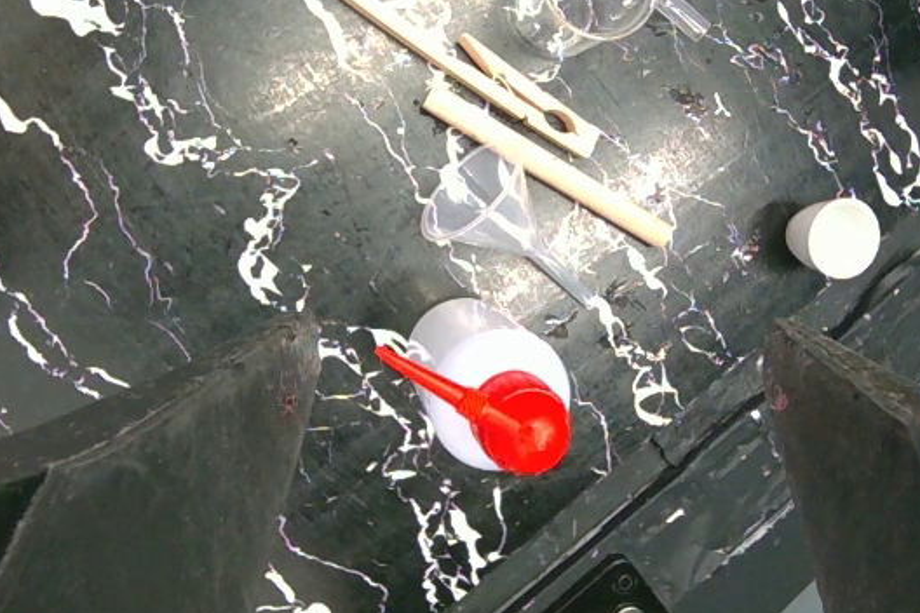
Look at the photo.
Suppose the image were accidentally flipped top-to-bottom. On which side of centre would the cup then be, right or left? right
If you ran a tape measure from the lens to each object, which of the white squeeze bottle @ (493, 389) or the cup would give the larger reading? the cup
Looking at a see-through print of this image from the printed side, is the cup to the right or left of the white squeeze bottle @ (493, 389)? right
